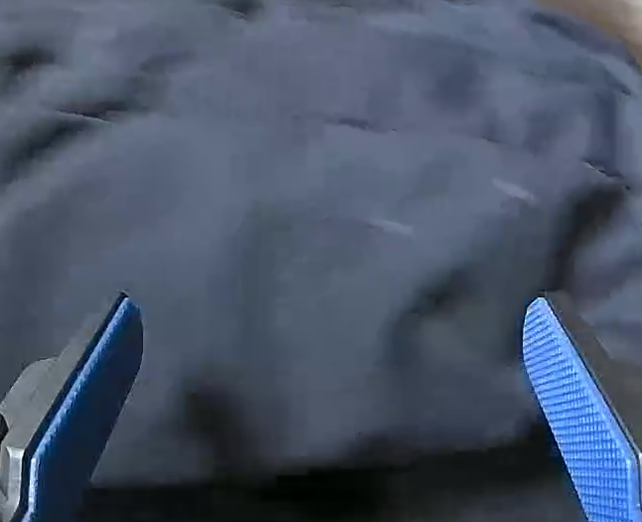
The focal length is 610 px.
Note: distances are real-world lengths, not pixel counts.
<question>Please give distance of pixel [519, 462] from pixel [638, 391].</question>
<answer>around 4 in</answer>
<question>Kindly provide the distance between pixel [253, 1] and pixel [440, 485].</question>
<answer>around 8 in</answer>
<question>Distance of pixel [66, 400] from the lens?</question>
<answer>around 3 in</answer>
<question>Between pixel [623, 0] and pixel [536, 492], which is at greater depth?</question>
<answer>pixel [623, 0]</answer>
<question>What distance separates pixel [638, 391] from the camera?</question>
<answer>around 3 in</answer>
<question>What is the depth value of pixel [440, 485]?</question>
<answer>around 7 in</answer>
